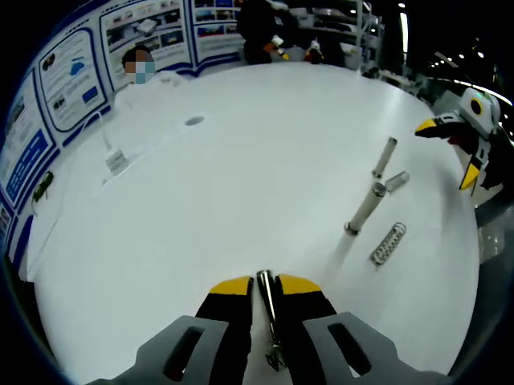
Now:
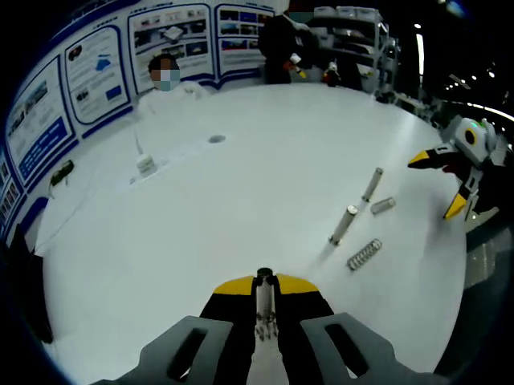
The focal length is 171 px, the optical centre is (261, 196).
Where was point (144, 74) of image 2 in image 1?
[119, 71]
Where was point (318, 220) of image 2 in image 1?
[328, 204]
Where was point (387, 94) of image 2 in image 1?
[372, 70]
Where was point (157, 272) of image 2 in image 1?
[135, 292]
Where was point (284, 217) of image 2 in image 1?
[286, 205]
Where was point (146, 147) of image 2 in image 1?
[116, 141]
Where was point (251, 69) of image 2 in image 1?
[230, 53]
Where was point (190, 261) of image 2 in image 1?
[172, 275]
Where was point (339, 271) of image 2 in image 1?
[363, 267]
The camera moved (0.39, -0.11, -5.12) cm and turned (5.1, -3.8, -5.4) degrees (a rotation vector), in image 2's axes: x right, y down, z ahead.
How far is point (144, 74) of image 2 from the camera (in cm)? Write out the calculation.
Same point in image 1: (119, 71)
Lens distortion: too large to triangulate
Depth ≈ 109.6 cm
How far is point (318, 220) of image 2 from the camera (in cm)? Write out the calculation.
Same point in image 1: (328, 204)
Lens distortion: small
Without the rotation = (328, 204) rotated by (-5.1, 3.8, 5.4) degrees = (340, 227)
Shift in x = 340 - 318 = 22 px
Pixels from centre = 340 - 261 = 79 px
Depth = (focal length · move right - pixels from centre · move ahead) / shift = (171 · 0.39 - 79 · (-5.12)) / 22 = (66.69 - (-404.48)) / 22 = 471.17 / 22 = 21.4 cm
